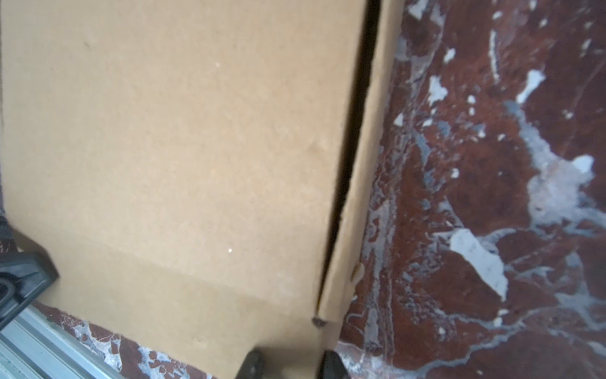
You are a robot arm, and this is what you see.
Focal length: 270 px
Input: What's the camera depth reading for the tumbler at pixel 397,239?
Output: not in frame
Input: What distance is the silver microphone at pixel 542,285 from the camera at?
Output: not in this picture
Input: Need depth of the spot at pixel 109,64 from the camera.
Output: approx. 9 cm
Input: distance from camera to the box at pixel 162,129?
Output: approx. 9 cm
